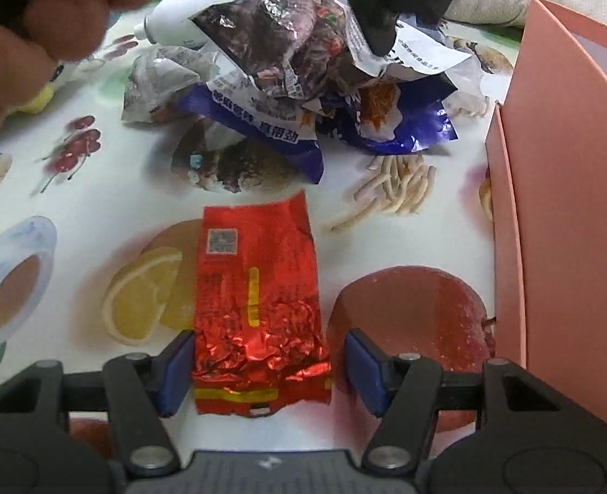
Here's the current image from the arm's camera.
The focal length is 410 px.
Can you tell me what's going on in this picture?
A black gripper with dark blue pads reaches around a shiny red packet on a food-patterned surface, with more crumpled packets behind it, a pinkish-orange box on the right and part of a hand at the top left.
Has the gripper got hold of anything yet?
It doesn't look like it has a firm hold on anything, though its open jaws are on either side of a shiny red packet.
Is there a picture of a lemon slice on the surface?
Yes, a yellow lemon slice is printed on the left side.
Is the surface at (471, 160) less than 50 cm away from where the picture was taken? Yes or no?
yes
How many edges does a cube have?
A cube has 12 edges.
